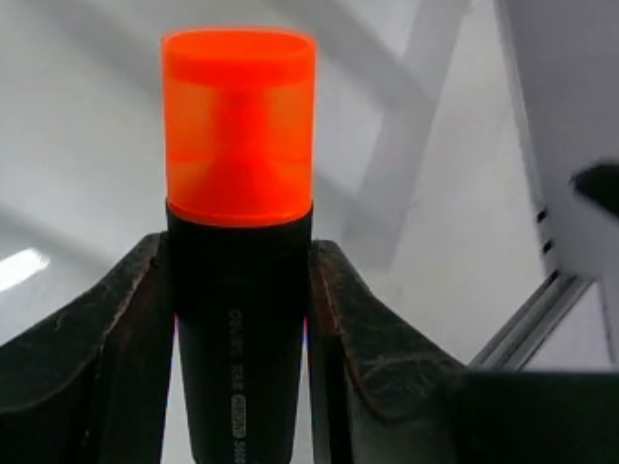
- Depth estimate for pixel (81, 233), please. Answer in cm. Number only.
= 28
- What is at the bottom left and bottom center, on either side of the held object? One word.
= Gripper
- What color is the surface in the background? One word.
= White
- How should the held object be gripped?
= Gently but firmly, around its dark body
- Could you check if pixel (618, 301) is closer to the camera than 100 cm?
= Yes.
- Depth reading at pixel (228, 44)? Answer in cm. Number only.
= 12
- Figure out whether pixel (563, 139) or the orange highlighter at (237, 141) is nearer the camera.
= orange highlighter at (237, 141)
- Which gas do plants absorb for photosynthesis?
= Carbon dioxide
